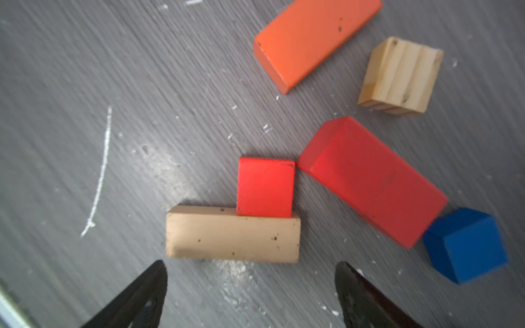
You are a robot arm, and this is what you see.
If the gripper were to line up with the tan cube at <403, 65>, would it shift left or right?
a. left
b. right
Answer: b. right
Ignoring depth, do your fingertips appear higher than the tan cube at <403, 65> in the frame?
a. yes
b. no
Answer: b. no
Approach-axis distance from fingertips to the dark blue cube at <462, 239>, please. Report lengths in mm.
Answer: 8 mm
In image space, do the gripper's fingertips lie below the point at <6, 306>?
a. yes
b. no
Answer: b. no
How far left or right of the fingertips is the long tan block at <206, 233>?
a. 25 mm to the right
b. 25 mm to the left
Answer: b. 25 mm to the left
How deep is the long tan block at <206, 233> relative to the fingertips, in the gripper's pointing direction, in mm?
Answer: 13 mm
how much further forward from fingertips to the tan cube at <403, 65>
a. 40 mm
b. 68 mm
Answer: a. 40 mm
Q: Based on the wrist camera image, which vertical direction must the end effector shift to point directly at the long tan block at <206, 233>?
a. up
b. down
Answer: a. up
